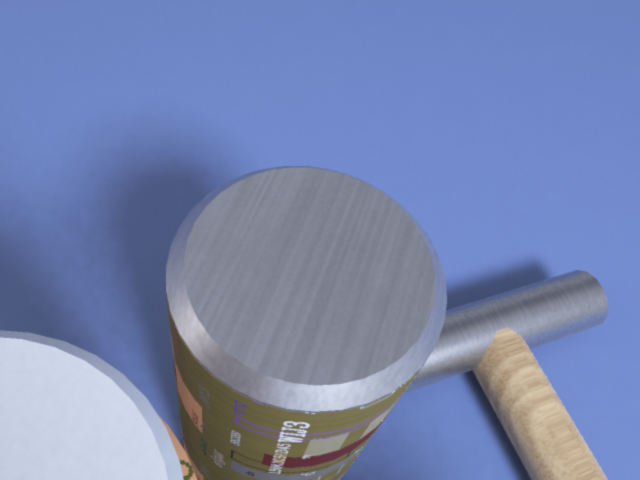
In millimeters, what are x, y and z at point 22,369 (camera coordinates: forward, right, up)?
(88, -42, -18)

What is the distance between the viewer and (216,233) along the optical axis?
5.61 inches

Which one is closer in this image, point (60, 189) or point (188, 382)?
point (188, 382)

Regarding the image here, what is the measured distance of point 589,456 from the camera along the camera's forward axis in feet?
0.753

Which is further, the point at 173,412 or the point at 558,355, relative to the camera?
the point at 558,355

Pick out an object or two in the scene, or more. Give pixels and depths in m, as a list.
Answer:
- hammer [515,373]: 0.243 m

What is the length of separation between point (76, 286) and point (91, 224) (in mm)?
32

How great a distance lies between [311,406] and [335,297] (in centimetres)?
2.5

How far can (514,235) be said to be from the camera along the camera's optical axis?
1.033ft

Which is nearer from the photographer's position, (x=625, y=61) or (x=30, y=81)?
(x=30, y=81)

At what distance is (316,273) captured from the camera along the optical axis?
14.1 centimetres

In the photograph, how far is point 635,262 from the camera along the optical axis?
1.040ft

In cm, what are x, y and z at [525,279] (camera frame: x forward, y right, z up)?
(30.0, 10.0, -1.9)

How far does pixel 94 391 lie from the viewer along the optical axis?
88 millimetres

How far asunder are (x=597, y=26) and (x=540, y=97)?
100 mm

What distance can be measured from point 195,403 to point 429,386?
134mm

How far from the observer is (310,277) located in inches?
5.50

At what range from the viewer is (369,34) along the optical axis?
0.389m
